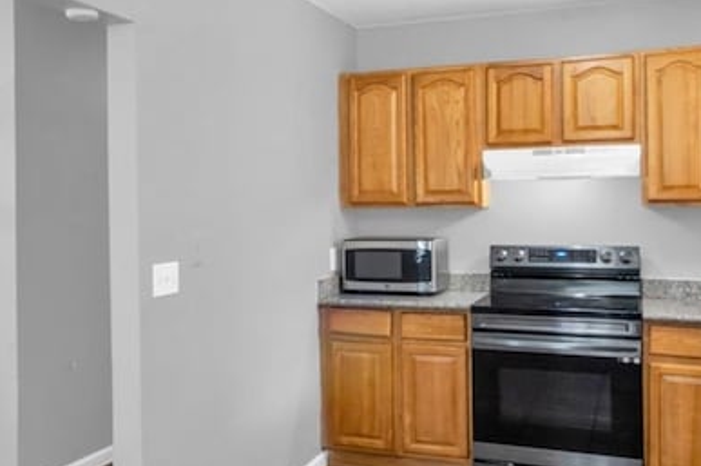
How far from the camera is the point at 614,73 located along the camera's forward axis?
3989 millimetres

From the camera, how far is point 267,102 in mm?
3623

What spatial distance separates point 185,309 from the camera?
115 inches

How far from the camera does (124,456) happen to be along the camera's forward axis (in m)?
2.67

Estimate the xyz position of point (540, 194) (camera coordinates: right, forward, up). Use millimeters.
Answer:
(1054, 4442, 211)

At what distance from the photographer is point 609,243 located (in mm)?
4319

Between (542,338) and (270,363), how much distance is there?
131 centimetres

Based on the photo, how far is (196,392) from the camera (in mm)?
2992

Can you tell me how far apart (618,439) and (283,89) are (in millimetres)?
2285

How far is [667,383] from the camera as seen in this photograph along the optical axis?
11.9 feet

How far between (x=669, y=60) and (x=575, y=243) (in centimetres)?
105

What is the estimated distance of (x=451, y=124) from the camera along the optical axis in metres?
4.27

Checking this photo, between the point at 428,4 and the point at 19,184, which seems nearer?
the point at 19,184

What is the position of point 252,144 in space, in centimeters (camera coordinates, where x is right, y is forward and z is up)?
(-44, 348, 40)

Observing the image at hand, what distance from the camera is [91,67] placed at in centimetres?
403

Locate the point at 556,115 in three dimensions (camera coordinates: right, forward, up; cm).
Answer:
(105, 409, 60)

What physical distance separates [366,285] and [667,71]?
184 centimetres

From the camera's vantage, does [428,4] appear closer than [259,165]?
No

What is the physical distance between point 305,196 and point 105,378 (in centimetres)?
149

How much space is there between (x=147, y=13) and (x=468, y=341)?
2235 mm
